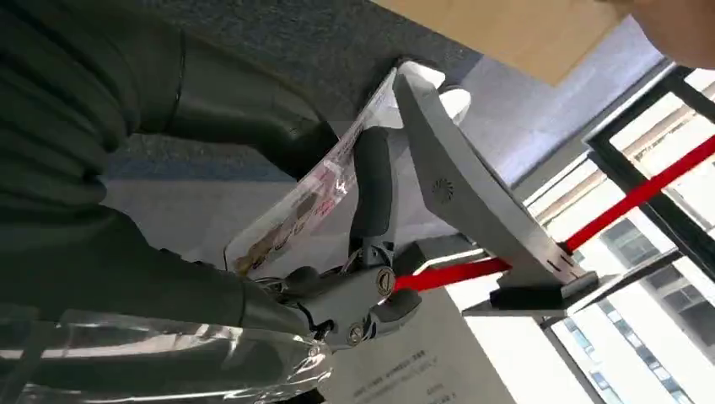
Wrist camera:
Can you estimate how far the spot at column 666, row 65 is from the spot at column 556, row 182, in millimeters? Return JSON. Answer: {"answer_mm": 1092}
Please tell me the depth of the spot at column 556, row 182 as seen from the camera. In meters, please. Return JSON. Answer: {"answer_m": 3.064}
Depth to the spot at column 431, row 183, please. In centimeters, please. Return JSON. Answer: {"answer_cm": 129.1}
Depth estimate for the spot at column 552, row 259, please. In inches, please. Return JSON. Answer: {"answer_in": 42.1}
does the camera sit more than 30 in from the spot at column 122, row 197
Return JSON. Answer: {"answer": true}
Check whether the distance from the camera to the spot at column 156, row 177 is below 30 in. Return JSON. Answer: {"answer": false}
